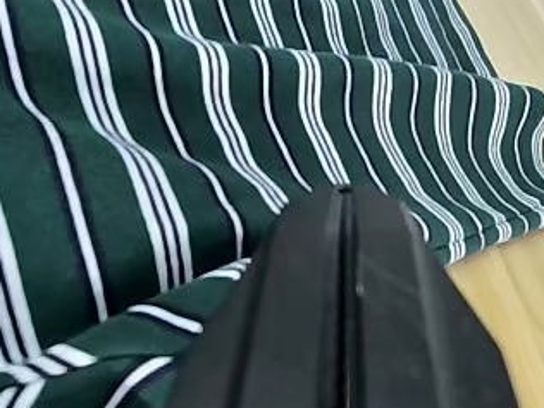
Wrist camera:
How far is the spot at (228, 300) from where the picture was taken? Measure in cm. 7.0
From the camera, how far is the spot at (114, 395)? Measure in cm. 12.1
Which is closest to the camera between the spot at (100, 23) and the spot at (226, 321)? spot at (226, 321)
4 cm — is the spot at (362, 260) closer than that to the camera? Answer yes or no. No
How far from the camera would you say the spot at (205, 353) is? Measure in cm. 6.6
